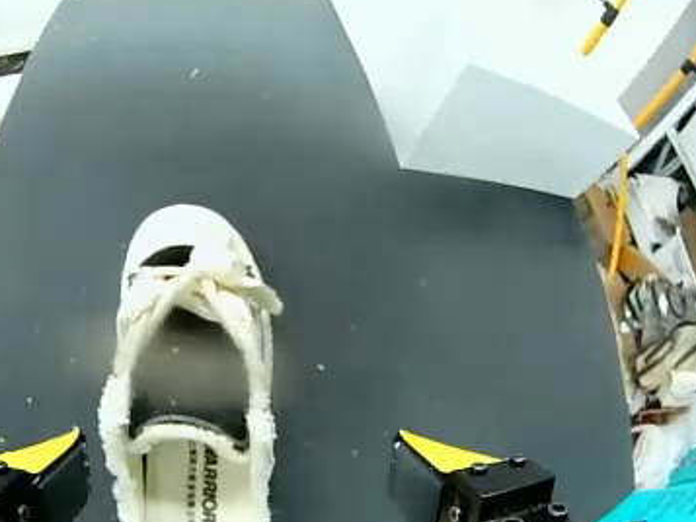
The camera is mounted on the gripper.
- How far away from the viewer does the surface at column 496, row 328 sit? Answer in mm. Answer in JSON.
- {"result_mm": 363}
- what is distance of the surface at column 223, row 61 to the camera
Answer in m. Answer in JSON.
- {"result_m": 0.410}
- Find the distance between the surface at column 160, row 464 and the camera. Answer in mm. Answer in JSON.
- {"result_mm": 196}
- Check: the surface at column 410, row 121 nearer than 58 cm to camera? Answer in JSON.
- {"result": true}
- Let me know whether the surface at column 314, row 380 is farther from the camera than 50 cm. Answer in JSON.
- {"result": false}
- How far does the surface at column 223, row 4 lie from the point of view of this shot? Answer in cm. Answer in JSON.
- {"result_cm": 47.2}
